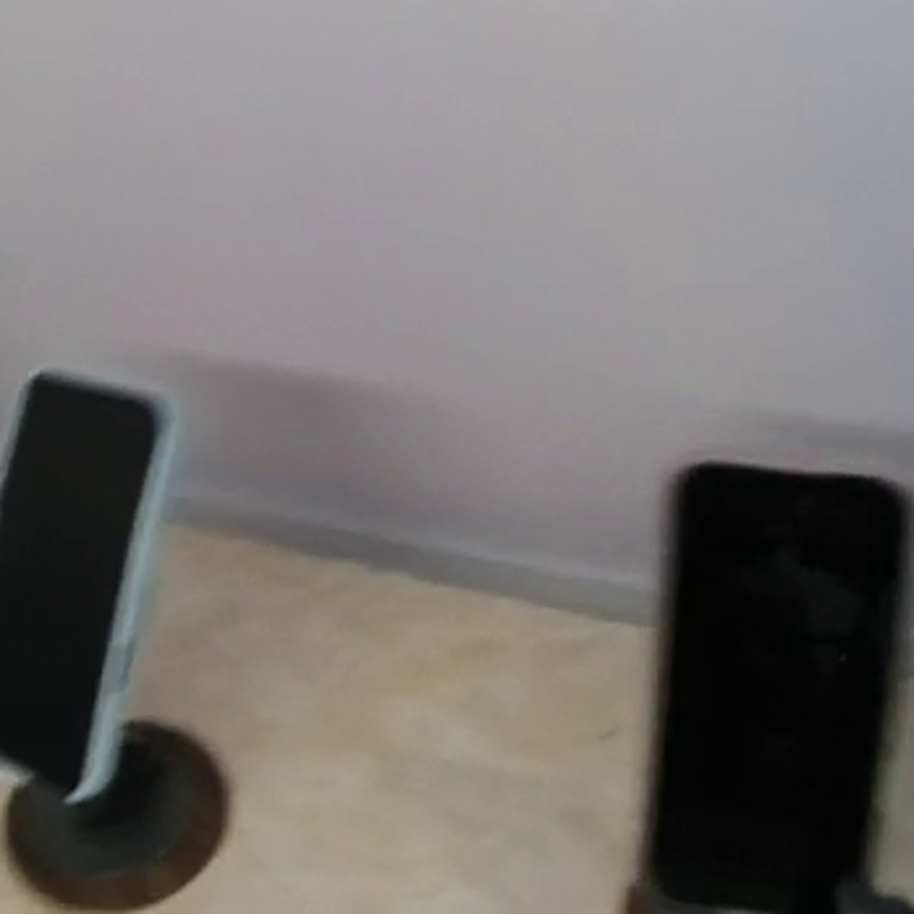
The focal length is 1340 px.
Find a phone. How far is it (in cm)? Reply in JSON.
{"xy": [79, 480], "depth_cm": 47.1}
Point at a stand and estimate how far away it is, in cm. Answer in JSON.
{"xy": [121, 849], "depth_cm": 49.7}
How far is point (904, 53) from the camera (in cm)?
41.4
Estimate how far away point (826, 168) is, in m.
0.45
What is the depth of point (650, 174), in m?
0.48
